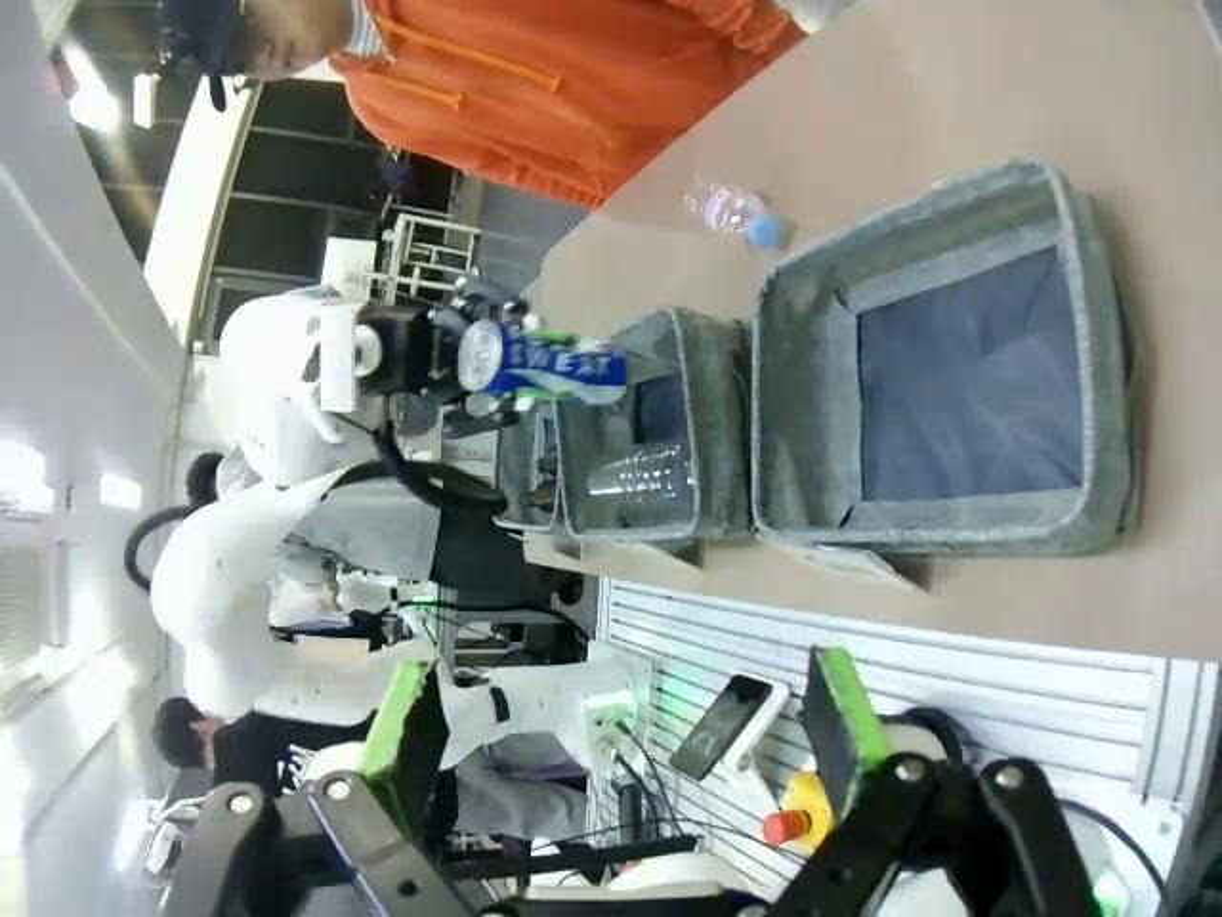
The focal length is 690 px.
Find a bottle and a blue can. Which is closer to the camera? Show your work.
Bottle: pixel (732, 211), depth: about 66.8 cm
Blue can: pixel (503, 358), depth: about 50.5 cm
Compare the depths: 50.5 < 66.8
Closer to the camera: blue can
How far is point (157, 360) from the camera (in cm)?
442.8
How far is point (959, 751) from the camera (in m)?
0.53
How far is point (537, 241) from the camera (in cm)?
408.2
